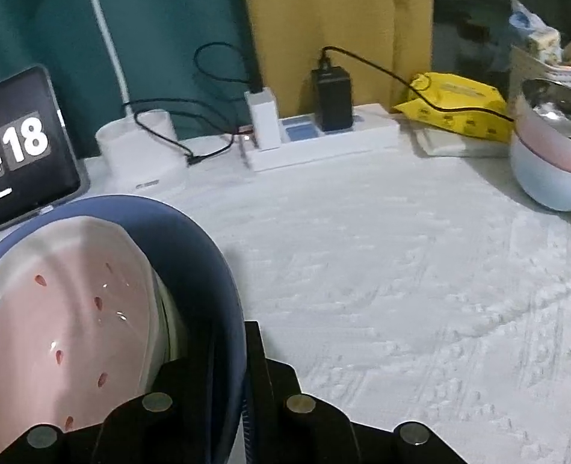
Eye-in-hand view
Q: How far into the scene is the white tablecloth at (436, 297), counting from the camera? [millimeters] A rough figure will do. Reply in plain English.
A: Depth: 273 millimetres.
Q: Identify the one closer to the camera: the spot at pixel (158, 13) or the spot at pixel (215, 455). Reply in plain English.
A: The spot at pixel (215, 455) is nearer.
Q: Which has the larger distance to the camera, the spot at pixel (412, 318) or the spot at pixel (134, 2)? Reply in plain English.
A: The spot at pixel (134, 2) lies farther out.
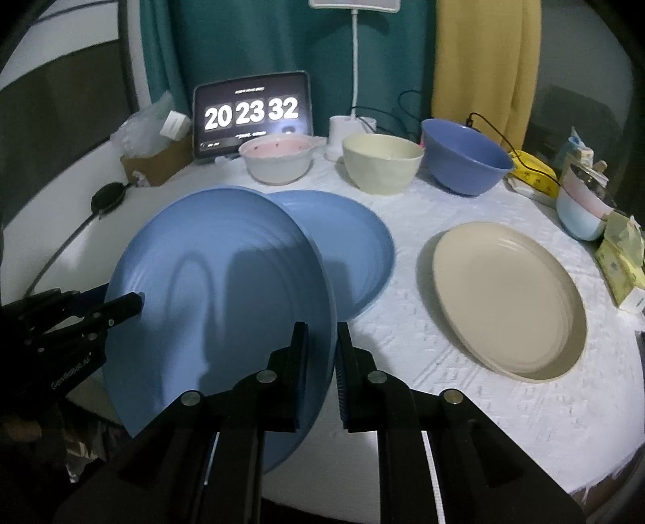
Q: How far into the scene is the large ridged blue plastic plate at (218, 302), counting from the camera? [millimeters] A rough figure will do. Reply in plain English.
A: Depth: 155 millimetres.
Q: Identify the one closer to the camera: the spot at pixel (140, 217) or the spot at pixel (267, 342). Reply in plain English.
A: The spot at pixel (267, 342) is nearer.
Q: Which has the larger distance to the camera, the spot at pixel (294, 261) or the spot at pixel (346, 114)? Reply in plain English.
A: The spot at pixel (346, 114) lies farther out.
